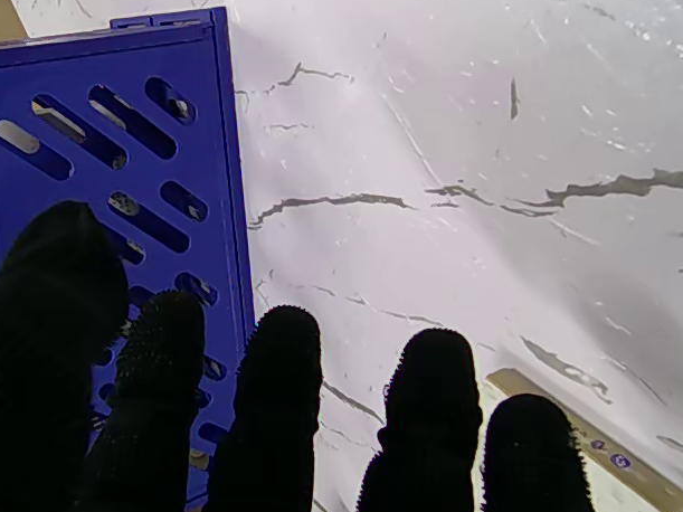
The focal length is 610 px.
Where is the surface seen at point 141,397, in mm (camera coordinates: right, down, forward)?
(-38, 27, 109)

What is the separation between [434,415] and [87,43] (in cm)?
21.4

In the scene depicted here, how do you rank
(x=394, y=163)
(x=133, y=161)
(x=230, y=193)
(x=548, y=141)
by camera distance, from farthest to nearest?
(x=230, y=193), (x=133, y=161), (x=394, y=163), (x=548, y=141)

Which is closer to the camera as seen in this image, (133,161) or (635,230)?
(635,230)

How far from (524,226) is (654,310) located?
37 millimetres

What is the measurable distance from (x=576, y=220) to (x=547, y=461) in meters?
0.066

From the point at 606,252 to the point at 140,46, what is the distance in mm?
201

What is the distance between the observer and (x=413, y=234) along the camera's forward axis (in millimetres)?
206

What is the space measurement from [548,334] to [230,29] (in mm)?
188

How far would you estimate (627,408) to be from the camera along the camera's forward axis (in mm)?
159

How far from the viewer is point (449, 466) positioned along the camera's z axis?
0.109m

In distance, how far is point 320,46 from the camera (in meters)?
0.222

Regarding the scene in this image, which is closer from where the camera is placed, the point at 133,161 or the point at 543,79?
the point at 543,79

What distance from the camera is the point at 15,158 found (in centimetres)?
24.0

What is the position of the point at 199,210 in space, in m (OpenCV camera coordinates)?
(-0.072, -0.023, 0.300)

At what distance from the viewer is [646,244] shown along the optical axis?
14.6 centimetres

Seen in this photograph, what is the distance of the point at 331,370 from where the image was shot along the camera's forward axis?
0.898 ft

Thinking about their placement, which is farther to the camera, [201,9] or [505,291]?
[201,9]

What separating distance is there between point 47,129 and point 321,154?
4.57 inches

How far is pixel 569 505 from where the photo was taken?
110 millimetres

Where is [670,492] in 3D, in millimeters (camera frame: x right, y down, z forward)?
(75, 55, 152)

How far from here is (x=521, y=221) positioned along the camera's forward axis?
0.559 ft

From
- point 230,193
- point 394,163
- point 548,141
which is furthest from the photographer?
point 230,193
